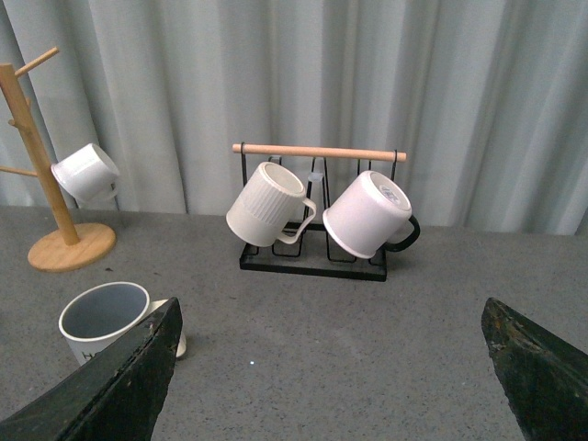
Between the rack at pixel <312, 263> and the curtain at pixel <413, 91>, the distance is 330 mm.
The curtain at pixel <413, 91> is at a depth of 605 mm.
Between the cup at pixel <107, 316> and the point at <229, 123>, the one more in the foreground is the cup at pixel <107, 316>.
